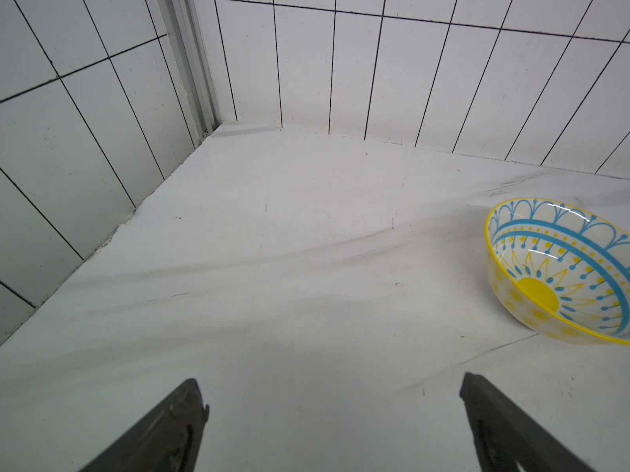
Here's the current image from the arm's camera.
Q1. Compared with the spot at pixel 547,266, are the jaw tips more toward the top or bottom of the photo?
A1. bottom

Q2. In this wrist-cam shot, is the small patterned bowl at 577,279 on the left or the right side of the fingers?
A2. right

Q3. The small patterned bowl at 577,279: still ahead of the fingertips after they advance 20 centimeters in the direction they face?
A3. nope

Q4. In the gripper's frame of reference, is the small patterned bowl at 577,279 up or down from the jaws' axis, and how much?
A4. down: 3.8 centimeters

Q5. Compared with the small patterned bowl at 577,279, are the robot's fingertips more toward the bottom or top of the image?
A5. bottom

